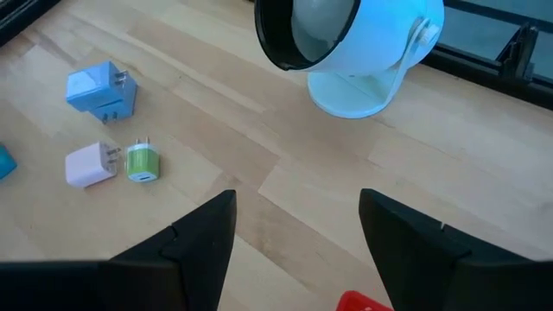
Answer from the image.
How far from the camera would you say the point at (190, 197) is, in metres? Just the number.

0.309

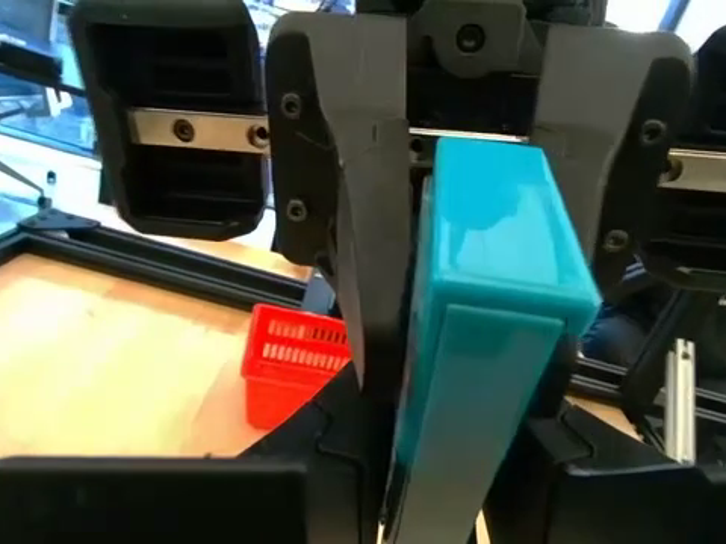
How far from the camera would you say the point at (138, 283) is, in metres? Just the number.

0.545

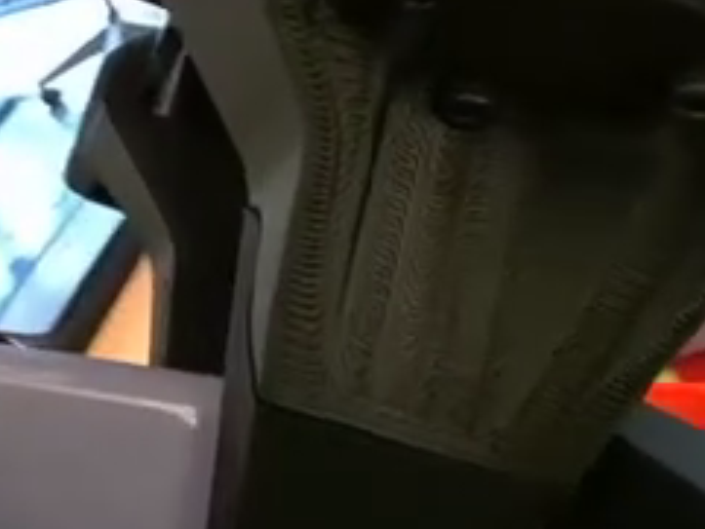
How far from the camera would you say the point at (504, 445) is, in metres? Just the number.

0.081

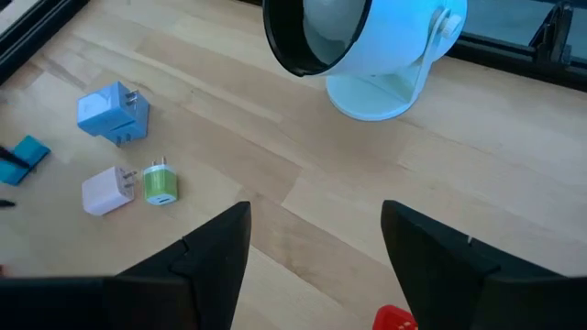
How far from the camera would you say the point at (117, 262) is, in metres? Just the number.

0.313

